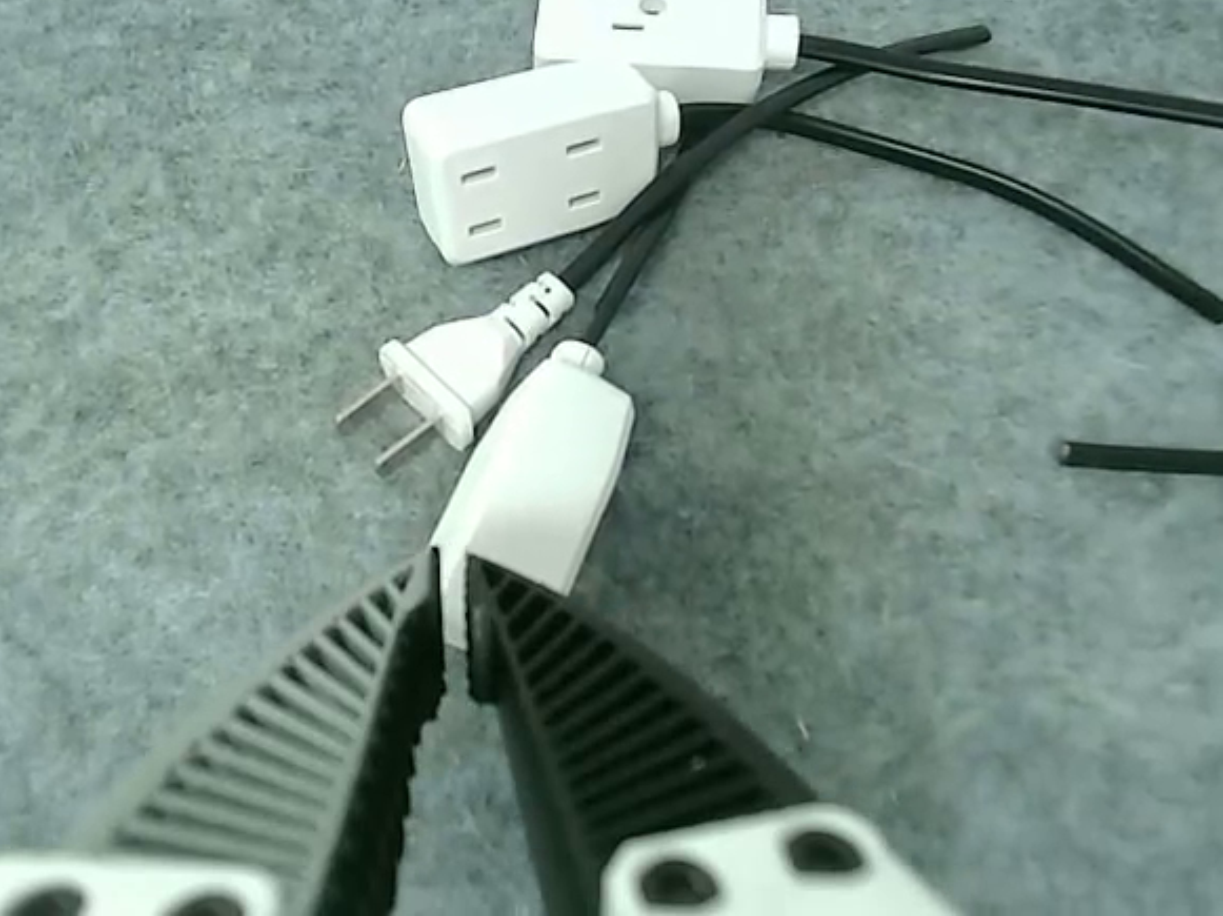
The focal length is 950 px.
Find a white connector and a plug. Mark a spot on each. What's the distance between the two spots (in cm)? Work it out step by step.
White connector: at (691, 26), depth ≈ 18.9 cm
Plug: at (533, 156), depth ≈ 18.0 cm
Gap across the image ≈ 4.2 cm
Depth gap = 18.9 − 18.0 = 0.9 cm
Total distance = √(gap across the image² + depth gap²) = √(4.2² + 0.9²) = 4.3 cm
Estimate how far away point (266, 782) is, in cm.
8.6
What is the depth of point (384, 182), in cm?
19.8
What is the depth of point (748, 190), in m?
0.196
